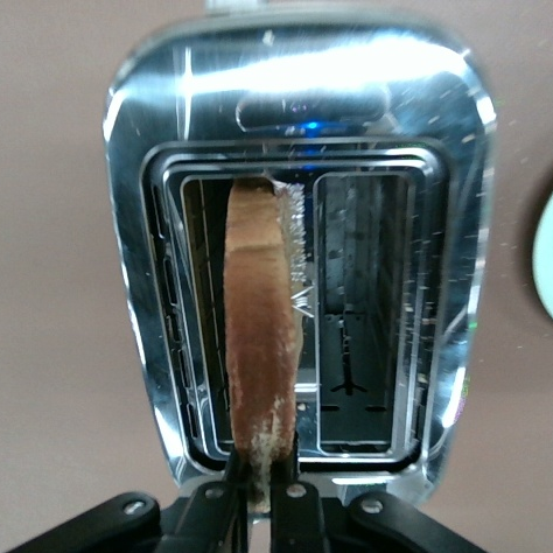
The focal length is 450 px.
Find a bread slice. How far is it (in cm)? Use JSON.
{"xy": [263, 338], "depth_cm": 13.3}
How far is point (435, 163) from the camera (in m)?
0.167
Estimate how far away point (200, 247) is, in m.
0.195
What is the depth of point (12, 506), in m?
0.530
